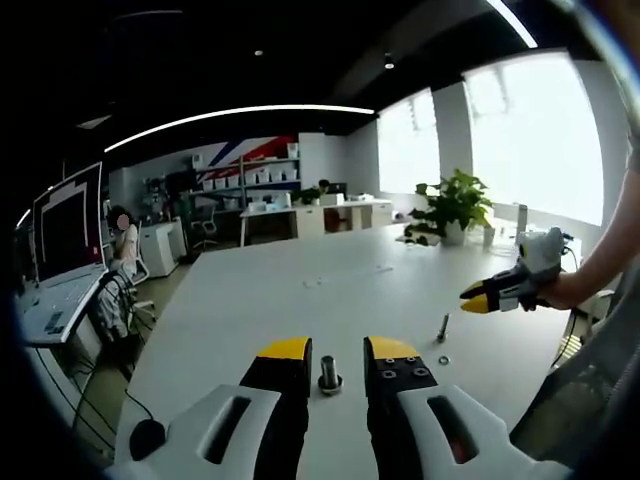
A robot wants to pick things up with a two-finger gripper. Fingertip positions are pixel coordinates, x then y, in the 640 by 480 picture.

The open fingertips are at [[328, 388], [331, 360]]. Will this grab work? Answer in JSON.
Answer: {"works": true}

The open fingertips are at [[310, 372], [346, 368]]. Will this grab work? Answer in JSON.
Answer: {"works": true}

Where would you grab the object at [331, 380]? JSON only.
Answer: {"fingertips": [[314, 375], [343, 373]]}

